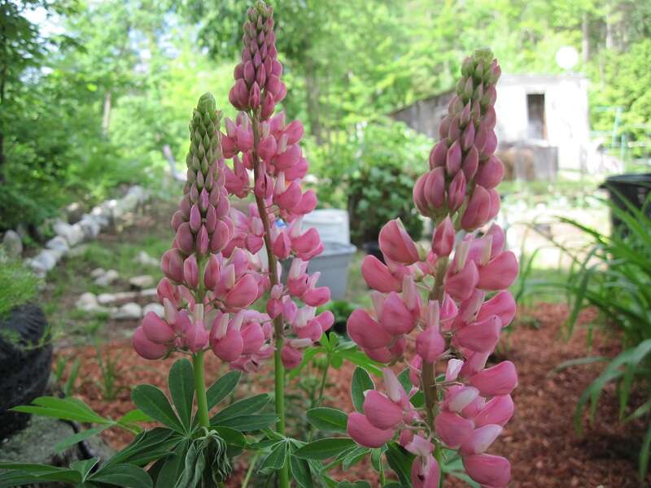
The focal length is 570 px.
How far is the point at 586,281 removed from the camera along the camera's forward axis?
1.69 metres

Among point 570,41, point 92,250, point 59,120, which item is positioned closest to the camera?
point 59,120

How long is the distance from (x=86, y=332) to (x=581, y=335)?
260 cm

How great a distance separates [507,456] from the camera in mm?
1745

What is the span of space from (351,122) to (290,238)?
1182 centimetres

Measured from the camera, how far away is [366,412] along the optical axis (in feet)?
1.74

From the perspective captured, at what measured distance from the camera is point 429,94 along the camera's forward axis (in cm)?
1338

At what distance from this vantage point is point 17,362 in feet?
3.88

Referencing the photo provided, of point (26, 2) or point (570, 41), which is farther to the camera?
point (570, 41)

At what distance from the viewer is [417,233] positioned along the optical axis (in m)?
5.66

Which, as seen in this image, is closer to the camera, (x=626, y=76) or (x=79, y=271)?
(x=79, y=271)

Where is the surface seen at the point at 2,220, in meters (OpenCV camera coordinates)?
(-2.20, -0.16, 3.86)

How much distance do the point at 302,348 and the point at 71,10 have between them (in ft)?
6.85

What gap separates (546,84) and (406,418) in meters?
8.54

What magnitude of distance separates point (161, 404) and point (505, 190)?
7783mm

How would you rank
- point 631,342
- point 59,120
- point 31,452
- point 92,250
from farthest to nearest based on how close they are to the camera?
point 92,250 → point 59,120 → point 631,342 → point 31,452

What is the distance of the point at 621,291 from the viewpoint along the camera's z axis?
7.77ft

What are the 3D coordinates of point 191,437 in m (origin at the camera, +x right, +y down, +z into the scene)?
(-0.16, 0.22, 0.65)

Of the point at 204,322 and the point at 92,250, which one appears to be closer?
the point at 204,322

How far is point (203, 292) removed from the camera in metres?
0.65

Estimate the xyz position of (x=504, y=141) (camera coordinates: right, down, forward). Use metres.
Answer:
(3.07, -1.77, 9.72)

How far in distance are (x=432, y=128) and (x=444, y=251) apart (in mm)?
12084

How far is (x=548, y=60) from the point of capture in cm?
759
